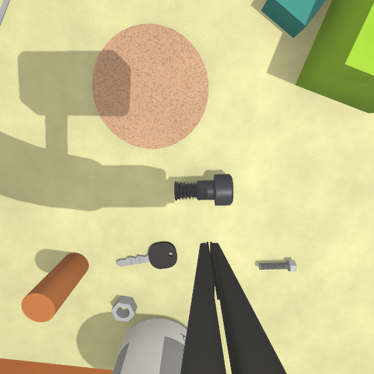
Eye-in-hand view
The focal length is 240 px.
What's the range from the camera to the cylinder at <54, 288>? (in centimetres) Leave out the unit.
17.6
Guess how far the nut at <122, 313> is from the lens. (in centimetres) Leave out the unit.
22.9
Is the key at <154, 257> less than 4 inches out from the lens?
Nope.
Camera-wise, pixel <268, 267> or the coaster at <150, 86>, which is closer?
coaster at <150, 86>
